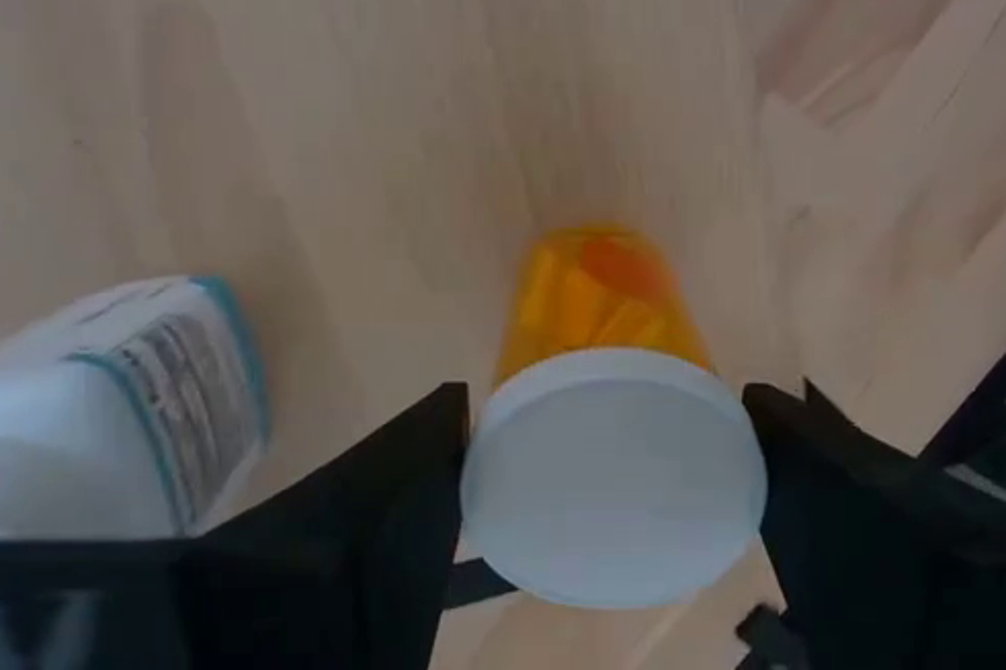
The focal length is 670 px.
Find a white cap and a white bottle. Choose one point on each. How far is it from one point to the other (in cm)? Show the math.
White cap: pixel (615, 474), depth ≈ 9.2 cm
White bottle: pixel (91, 435), depth ≈ 10.4 cm
Gap in the image plane ≈ 8.2 cm
Depth gap = 10.4 - 9.2 = 1.2 cm
Straight-line distance = sqrt(gap in the image plane^2 + depth gap^2) = sqrt(8.2^2 + 1.2^2) = 8.3 cm
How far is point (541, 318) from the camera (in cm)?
13.0
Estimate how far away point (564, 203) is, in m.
0.162
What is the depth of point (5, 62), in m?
0.141
